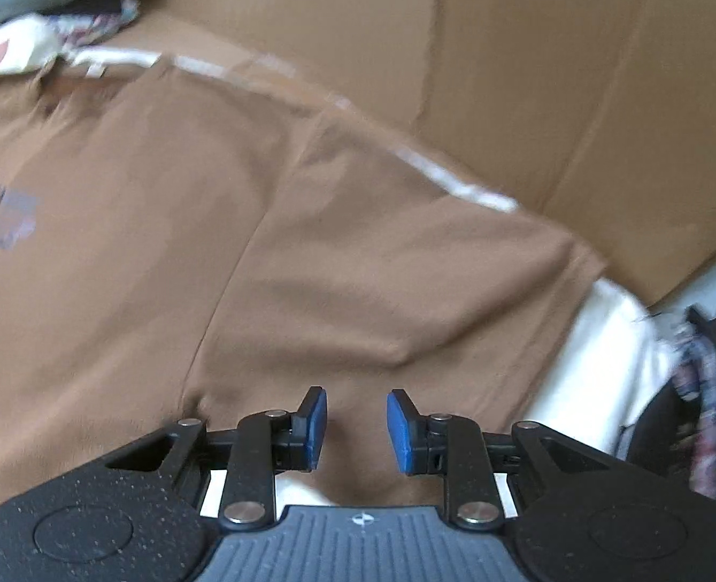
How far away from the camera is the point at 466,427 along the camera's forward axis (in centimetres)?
9.0

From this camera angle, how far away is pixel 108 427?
15.1 centimetres

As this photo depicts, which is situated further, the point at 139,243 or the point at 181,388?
the point at 139,243

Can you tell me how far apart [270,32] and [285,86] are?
8.5 cm

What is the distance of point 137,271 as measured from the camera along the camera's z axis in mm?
198

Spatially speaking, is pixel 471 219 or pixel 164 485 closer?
pixel 164 485

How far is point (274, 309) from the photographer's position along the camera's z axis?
0.636 feet

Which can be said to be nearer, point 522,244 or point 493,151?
point 522,244

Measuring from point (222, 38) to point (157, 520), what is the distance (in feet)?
1.707

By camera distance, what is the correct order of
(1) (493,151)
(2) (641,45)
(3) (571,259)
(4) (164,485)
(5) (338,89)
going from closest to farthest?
(4) (164,485) → (2) (641,45) → (3) (571,259) → (1) (493,151) → (5) (338,89)

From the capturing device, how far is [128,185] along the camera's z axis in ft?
0.756

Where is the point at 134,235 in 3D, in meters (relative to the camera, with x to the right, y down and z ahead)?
(-0.134, -0.034, 0.210)

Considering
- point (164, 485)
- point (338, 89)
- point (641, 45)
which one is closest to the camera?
point (164, 485)

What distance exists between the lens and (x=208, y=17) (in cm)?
40.6

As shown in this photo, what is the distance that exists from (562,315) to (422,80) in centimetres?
19.6

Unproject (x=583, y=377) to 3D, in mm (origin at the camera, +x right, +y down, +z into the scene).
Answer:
(123, 47, 190)

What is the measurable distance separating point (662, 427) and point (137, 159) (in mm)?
366

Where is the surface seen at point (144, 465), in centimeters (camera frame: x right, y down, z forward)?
(-4.7, 3.7, 7.1)

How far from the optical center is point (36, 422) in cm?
14.6

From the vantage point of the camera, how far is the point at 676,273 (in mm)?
198

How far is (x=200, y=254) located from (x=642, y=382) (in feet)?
0.878

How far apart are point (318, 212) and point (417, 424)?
0.518 feet

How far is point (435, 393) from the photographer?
18.1cm
